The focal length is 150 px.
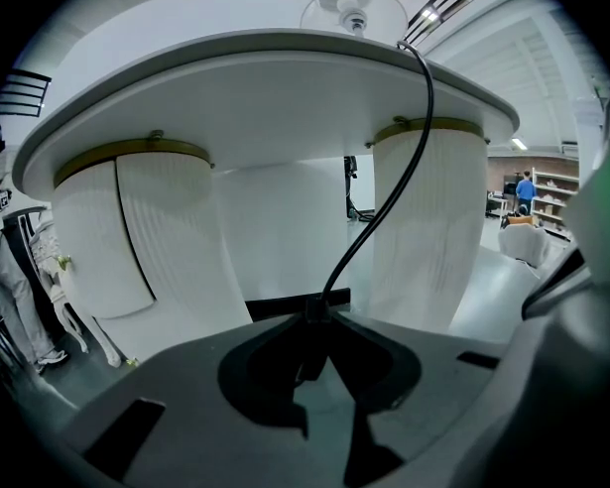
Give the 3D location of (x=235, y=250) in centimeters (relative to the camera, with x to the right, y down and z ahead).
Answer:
(-31.4, 3.0, 64.6)

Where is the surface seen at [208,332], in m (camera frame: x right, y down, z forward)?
(-0.201, 0.185, 0.258)

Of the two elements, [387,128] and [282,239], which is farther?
[282,239]

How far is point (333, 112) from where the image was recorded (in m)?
0.19

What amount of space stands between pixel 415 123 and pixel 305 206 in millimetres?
482

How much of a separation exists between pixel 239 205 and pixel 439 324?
0.78m

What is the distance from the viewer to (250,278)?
2.272 feet

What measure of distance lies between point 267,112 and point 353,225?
2.66 metres

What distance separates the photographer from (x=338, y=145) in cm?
37.5

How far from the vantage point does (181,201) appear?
21.3 centimetres

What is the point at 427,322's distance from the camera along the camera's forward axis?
0.913ft

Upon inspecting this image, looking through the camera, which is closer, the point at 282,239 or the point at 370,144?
the point at 370,144

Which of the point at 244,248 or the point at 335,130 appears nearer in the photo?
the point at 335,130

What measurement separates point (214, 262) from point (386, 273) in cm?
40.6

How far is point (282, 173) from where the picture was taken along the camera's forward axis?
0.57 meters

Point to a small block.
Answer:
(310, 311)

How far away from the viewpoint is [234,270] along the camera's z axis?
67.3cm

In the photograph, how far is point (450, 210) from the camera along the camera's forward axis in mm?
198
